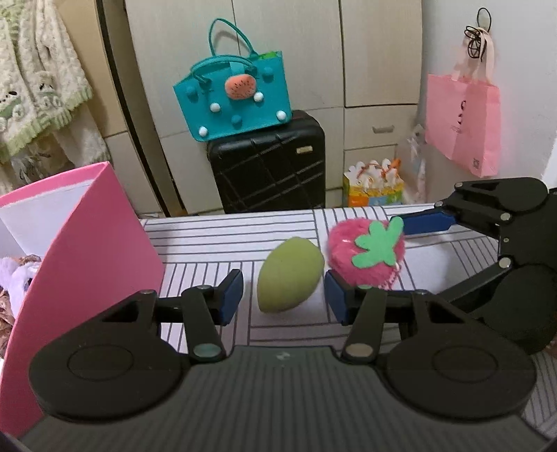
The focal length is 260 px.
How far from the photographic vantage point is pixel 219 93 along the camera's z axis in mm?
609

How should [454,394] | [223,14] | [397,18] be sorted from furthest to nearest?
[397,18]
[223,14]
[454,394]

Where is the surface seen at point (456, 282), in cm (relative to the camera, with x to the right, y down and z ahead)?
(14.0, 5.4, 16.8)

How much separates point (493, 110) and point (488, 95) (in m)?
0.04

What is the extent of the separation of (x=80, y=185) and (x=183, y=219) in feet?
0.39

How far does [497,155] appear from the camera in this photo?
1.652 ft

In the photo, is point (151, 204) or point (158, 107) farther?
point (151, 204)

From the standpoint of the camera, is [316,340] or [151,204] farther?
[151,204]

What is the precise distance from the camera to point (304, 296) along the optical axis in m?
0.16

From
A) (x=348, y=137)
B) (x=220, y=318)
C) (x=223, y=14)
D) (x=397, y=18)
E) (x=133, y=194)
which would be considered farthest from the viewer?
(x=133, y=194)

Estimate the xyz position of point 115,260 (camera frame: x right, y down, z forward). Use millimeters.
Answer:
(-102, 28, 135)

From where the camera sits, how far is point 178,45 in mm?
638

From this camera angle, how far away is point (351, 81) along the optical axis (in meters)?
0.81

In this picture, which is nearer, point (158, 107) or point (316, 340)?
point (316, 340)

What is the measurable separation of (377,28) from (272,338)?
0.96m

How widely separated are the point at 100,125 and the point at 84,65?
280 millimetres

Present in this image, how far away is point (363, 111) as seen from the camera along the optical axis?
89.4 cm

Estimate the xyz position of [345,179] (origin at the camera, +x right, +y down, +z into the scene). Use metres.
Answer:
(0.269, -0.148, 1.059)

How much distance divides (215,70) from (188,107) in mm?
124

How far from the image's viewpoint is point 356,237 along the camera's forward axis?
0.554 ft

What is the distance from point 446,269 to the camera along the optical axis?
17.9cm

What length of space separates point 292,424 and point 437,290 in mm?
179

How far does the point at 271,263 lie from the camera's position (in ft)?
0.54
